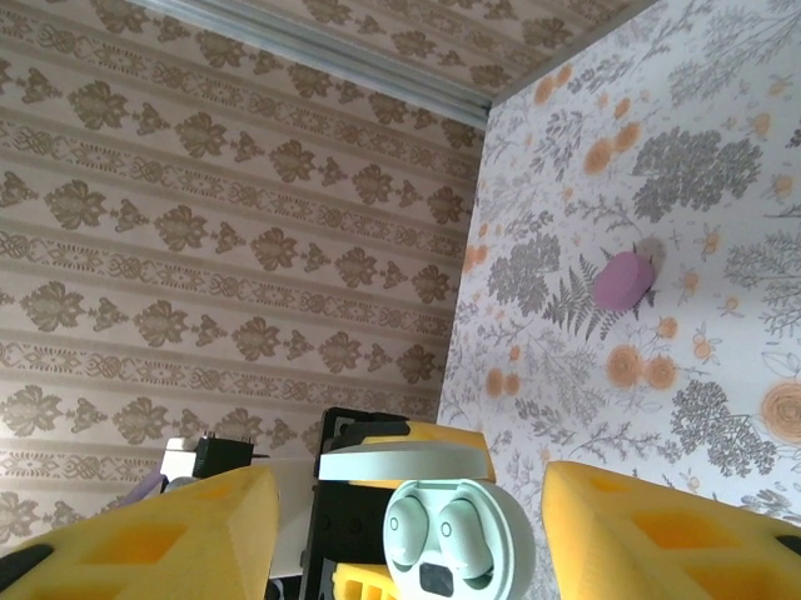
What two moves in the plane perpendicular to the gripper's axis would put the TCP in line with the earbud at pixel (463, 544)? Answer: 0.6 inches to the right, 2.0 inches down.
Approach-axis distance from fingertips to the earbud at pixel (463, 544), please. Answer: 1.1 inches.
